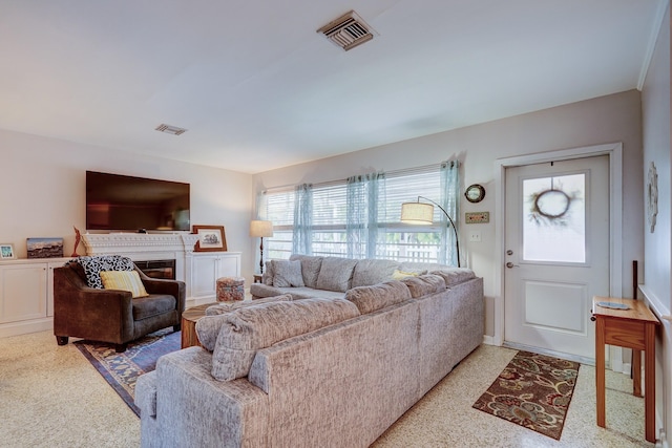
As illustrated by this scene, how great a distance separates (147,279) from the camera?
3.94 meters

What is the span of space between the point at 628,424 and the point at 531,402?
1.71ft

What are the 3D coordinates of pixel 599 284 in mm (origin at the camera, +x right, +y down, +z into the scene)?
(2452, 568, 2957)

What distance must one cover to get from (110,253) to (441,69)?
468cm

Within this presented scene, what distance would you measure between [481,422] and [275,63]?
2.83 m

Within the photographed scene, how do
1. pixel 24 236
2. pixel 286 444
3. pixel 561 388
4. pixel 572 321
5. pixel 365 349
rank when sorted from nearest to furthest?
1. pixel 286 444
2. pixel 365 349
3. pixel 561 388
4. pixel 572 321
5. pixel 24 236

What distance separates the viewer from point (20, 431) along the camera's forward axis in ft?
6.28

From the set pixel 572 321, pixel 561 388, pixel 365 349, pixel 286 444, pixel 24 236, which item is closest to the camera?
pixel 286 444

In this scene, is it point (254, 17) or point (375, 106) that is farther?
point (375, 106)

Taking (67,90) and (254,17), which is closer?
(254,17)

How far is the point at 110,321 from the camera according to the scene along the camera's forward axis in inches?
123

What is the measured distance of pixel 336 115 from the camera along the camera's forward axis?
3.38 m

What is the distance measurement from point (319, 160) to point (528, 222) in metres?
3.15

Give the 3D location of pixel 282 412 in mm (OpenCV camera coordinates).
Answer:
(-204, 726, 1219)

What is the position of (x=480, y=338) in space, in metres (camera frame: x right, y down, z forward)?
(1.50, 1.19, 3.31)

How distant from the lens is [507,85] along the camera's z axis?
8.80ft

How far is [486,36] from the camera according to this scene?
2.02 m

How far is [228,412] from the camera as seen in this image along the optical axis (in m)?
1.09

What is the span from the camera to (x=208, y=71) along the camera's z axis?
2.47 meters

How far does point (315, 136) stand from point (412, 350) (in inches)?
114

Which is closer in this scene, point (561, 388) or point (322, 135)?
point (561, 388)

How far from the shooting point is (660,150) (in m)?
1.83

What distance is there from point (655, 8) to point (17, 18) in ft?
11.9
